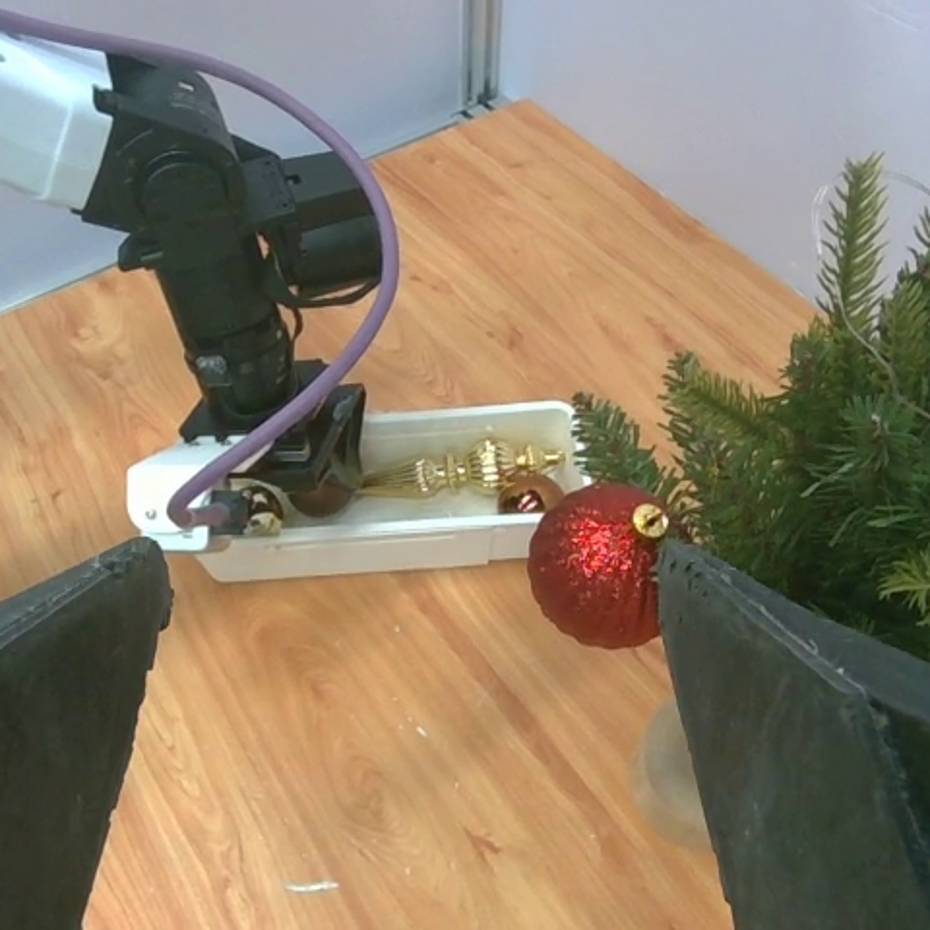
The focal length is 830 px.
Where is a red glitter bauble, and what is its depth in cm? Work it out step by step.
Location: (593, 553)
Opposite edges: (588, 644), (603, 484)
Span in the image = √((603 - 588)² + (644 - 484)²) = 161 px
Physical span ≈ 5.4 cm
Depth = focal length · physical span / span in the image = 830 · 5.4 / 161 = 27.8 cm
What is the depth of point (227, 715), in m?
0.52
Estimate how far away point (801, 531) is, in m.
0.24
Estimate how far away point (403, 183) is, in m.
0.84
